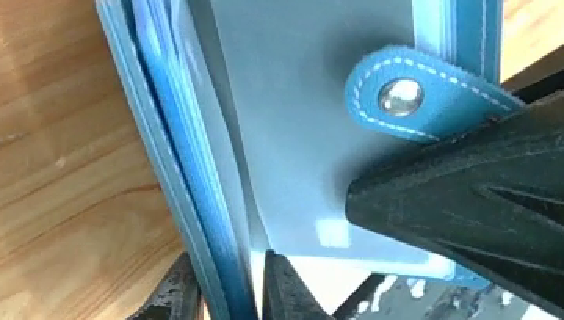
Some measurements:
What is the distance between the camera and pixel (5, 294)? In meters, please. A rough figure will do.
I'd say 0.15 meters.

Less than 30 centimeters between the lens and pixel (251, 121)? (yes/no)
Yes.

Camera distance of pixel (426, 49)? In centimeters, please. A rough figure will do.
It's roughly 15 centimeters from the lens.

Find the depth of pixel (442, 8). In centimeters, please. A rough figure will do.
Around 14 centimeters.

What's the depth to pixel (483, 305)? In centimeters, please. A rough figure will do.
Roughly 36 centimeters.

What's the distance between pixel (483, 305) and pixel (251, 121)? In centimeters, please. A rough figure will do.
They're about 25 centimeters apart.

